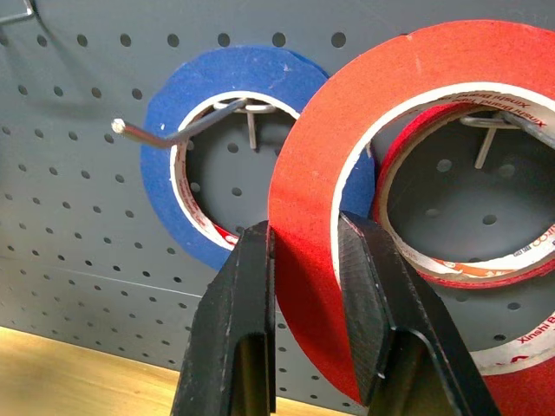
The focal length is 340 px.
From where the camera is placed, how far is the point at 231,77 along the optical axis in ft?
0.454

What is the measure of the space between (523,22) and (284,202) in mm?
98

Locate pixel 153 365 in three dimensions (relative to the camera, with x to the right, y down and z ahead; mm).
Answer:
(-104, 137, 296)

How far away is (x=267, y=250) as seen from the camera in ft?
0.255

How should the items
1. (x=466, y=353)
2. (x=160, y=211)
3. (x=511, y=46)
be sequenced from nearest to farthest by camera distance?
(x=466, y=353) → (x=511, y=46) → (x=160, y=211)

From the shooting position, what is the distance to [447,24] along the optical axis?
0.084 meters

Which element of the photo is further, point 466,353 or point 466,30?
point 466,30

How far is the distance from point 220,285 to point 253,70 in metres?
0.095

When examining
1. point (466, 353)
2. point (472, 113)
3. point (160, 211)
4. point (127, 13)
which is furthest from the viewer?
point (160, 211)

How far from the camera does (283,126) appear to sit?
0.497 feet

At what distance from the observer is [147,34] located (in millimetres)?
150

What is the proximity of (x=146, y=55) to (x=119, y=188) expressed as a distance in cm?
7.9

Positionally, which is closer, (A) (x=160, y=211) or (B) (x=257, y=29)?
(B) (x=257, y=29)

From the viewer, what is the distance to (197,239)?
0.600 ft

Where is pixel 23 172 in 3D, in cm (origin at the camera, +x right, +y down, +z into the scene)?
(-15.6, -2.2, 21.2)

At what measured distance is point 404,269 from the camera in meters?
0.071

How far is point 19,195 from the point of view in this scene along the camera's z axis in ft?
0.733

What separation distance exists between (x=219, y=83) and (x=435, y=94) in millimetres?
86

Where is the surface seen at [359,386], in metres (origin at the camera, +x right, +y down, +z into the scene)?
(0.018, 0.038, 0.071)

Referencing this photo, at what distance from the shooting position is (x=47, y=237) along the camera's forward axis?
0.786ft

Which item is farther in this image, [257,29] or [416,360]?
[257,29]

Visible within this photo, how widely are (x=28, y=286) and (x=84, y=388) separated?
0.318 ft

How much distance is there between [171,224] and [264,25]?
10.7cm
